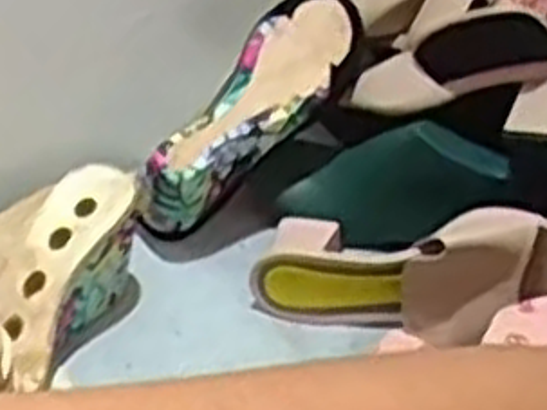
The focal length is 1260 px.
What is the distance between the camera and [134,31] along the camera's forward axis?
0.998 metres

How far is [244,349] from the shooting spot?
0.875m

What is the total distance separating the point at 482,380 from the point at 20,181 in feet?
2.462

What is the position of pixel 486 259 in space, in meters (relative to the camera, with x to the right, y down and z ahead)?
(0.142, 0.036, 0.838)

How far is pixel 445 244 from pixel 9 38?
1.158 ft

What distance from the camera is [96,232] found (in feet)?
2.821

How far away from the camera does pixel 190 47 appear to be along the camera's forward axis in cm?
103.4

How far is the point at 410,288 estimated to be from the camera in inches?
33.87

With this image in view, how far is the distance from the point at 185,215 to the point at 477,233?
22.9cm

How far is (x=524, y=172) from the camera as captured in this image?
2.922 ft

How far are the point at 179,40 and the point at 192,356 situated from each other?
279 mm

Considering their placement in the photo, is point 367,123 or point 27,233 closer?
point 27,233

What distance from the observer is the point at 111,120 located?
1.024m

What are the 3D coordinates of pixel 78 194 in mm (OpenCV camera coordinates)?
(-135, -7, 876)

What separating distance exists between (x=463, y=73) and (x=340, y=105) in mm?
100

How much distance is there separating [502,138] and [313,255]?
163 millimetres

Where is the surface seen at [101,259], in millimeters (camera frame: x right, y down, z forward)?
(-116, 37, 857)

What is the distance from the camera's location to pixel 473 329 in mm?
832

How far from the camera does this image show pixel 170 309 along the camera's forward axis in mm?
907
